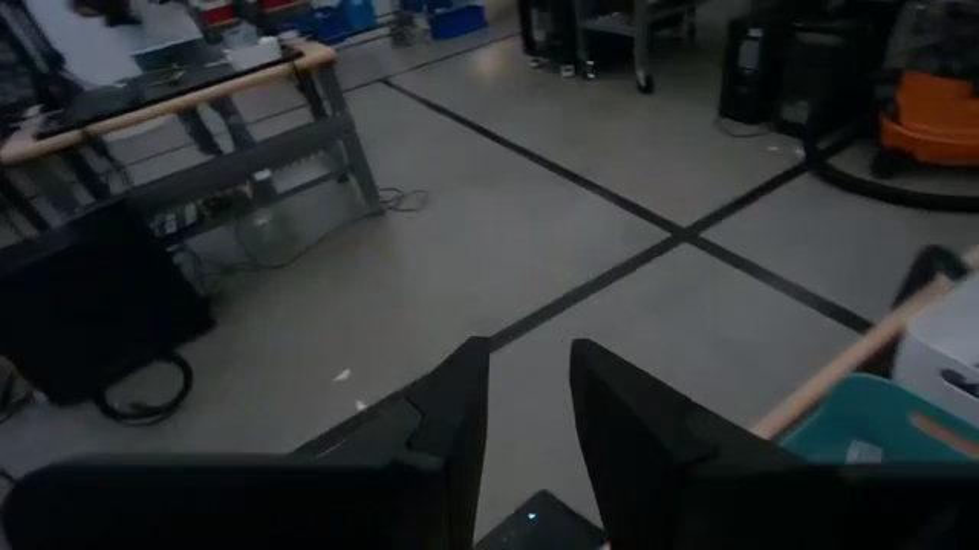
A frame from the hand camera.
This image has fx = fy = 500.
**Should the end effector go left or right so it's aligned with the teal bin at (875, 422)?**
right

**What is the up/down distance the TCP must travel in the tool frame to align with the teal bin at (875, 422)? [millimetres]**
196mm down

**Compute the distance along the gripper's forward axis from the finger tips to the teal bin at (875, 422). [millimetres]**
249mm

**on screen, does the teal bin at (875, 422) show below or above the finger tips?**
below

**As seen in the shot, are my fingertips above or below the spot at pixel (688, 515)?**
above

